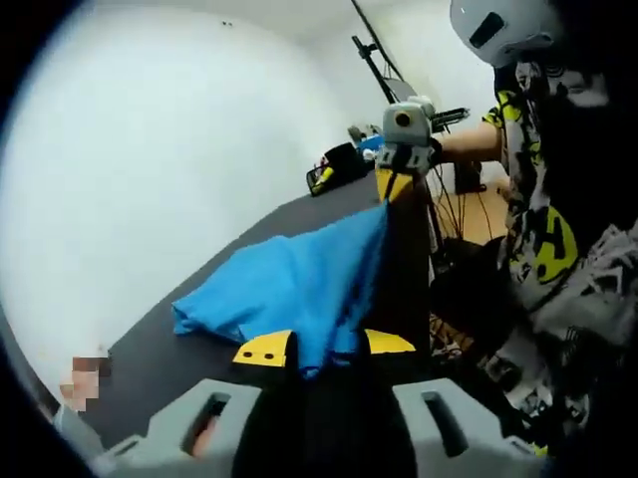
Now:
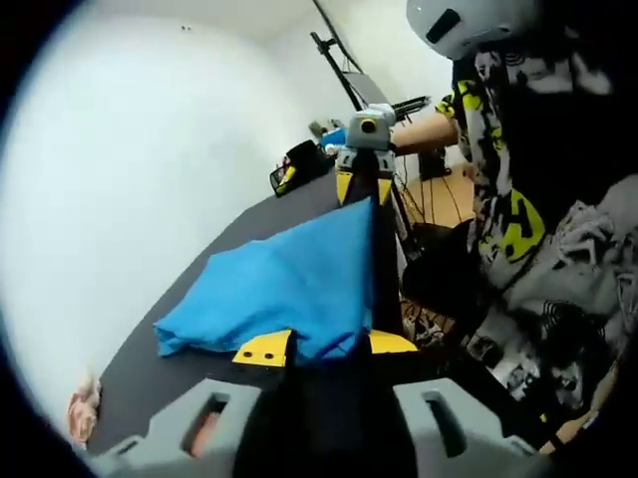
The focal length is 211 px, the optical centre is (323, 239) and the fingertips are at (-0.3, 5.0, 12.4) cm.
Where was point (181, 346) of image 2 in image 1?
[195, 327]
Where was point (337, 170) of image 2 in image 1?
[377, 169]
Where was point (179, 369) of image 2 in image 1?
[190, 350]
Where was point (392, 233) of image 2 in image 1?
[421, 243]
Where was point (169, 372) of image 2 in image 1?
[180, 351]
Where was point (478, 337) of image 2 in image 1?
[497, 358]
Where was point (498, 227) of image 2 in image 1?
[530, 245]
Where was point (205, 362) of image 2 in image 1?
[216, 347]
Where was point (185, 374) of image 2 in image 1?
[195, 355]
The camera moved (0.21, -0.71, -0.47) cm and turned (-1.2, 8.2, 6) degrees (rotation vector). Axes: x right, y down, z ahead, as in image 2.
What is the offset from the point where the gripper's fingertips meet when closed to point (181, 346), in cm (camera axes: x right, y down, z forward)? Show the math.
Same point in image 1: (195, 327)
Lens distortion: too large to triangulate
Depth: about 19.9 cm
Right of the camera: about -18.1 cm
Down from the camera: about 13.6 cm
Offset = (right, down, depth) - fingertips = (-18.1, 13.6, 19.9) - (-0.3, 5.0, 12.4) = (-17.8, 8.6, 7.5) cm
Is that point where the fingertips would close? no
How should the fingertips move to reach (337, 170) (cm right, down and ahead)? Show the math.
Same point in image 1: (377, 169)
Lens distortion: small
Without the rotation = (377, 169) rotated by (1.2, -8.2, -6) degrees = (338, 162)
Shift in y = 162 - 170 = -8 px, too small to triangulate
Depth: about 33.0 cm
Right of the camera: about 2.3 cm
Down from the camera: about -11.1 cm
Offset = (right, down, depth) - fingertips = (2.3, -11.1, 33.0) - (-0.3, 5.0, 12.4) = (2.6, -16.1, 20.6) cm
Is that point where the fingertips would close? no
